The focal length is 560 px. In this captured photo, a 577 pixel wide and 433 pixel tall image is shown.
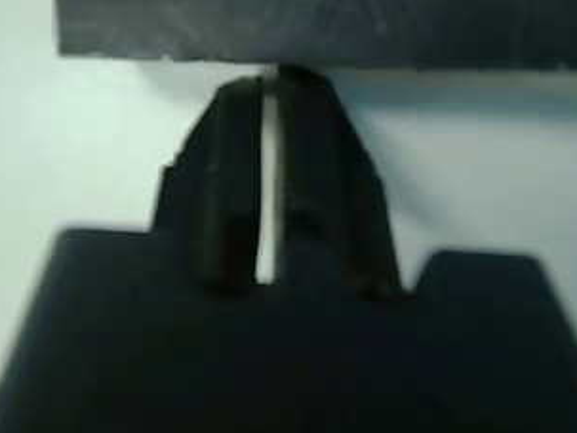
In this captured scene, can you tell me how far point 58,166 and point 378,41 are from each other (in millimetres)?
77

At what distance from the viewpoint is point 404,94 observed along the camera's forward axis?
0.337 ft

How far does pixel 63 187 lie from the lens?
12.4 centimetres

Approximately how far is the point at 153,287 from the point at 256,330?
0.035ft

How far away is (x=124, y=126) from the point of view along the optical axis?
0.117 metres

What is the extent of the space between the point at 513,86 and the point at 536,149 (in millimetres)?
12

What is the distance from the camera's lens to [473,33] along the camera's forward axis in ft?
0.268

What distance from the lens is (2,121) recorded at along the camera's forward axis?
0.400 feet

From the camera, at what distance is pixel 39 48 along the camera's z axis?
0.114 meters

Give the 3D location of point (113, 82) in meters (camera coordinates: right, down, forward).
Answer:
(-0.037, -0.028, 0.114)

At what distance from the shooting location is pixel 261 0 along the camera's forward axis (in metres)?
0.087

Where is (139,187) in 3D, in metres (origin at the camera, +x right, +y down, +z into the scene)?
(-0.032, -0.006, 0.120)

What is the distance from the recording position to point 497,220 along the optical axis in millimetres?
107

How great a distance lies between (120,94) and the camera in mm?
114

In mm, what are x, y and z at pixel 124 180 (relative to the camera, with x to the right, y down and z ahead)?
(-36, -8, 121)
